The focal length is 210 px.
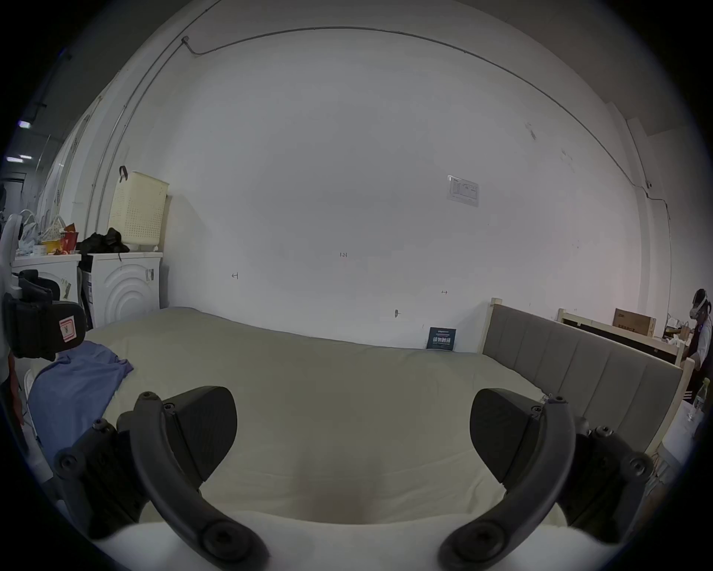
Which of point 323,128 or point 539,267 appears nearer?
point 323,128

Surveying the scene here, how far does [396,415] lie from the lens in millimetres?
525

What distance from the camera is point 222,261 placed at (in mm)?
1117

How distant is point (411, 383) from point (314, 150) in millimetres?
1296

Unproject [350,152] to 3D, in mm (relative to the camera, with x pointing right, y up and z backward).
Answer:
(-35, 777, -1075)

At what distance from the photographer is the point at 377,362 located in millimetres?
882

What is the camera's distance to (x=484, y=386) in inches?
26.61

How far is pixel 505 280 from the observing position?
1156mm

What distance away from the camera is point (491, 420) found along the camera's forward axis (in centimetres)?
6.5

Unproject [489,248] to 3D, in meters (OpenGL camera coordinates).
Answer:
(0.826, 0.234, -1.136)

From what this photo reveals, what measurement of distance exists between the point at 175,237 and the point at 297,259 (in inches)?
37.85

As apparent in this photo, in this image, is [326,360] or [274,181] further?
[274,181]

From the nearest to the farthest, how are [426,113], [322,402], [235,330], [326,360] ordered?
[322,402] → [326,360] → [235,330] → [426,113]

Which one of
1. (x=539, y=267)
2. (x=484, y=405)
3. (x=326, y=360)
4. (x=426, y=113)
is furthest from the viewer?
(x=539, y=267)

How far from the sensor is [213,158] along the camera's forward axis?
1.053 m

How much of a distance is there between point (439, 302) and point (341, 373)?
28.17 inches

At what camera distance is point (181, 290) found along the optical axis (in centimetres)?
112.6

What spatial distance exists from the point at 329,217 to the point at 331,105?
0.797 meters

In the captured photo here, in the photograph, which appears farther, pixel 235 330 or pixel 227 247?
pixel 227 247

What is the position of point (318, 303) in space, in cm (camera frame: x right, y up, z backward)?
(-20.9, -9.4, -114.5)

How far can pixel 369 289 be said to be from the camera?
1.146 metres

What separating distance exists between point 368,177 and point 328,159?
264mm

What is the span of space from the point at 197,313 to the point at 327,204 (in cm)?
101.4
